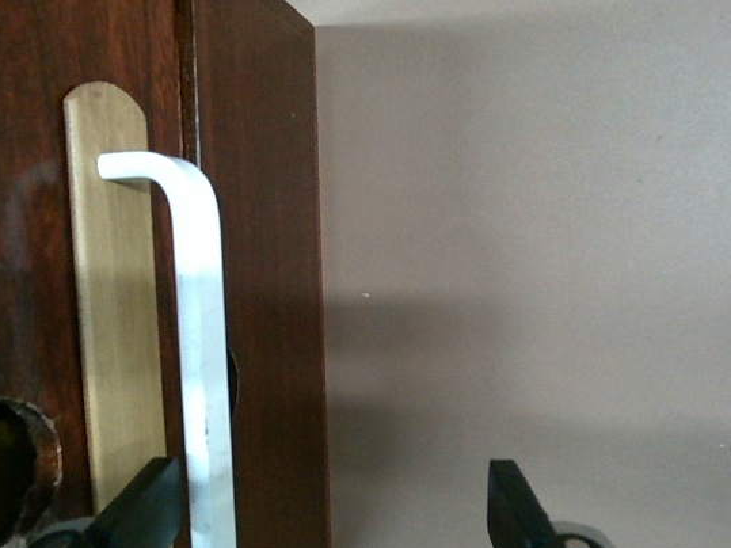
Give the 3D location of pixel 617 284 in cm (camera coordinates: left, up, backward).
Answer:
(-12.0, -0.5, -24.8)

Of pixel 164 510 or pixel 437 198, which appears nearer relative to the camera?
pixel 164 510

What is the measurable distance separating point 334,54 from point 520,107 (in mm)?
106

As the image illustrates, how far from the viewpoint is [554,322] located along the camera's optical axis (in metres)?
0.259

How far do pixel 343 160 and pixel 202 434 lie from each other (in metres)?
0.187

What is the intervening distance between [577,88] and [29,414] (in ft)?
0.826

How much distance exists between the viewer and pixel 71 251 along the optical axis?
143 millimetres

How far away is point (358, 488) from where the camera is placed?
0.303 m

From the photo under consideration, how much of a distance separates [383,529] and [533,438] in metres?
0.105

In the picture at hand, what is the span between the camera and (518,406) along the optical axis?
0.878 ft

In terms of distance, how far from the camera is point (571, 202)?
253 millimetres

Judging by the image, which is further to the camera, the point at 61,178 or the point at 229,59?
the point at 229,59

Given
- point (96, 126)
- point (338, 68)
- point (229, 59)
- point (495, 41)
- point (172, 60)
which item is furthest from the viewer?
point (338, 68)

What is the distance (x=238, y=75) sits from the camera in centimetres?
22.1

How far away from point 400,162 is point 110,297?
0.172m

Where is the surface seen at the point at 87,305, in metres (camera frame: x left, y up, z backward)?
(0.077, -0.009, -0.145)

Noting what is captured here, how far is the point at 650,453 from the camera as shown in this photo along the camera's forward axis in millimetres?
247

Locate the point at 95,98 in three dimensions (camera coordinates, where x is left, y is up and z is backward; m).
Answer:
(0.076, 0.049, -0.149)

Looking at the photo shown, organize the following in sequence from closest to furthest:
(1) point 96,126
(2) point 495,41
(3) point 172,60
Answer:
(1) point 96,126
(3) point 172,60
(2) point 495,41

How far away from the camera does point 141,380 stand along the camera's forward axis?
16.2 cm

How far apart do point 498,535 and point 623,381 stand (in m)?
0.147

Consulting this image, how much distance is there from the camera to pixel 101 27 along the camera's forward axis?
0.155 meters
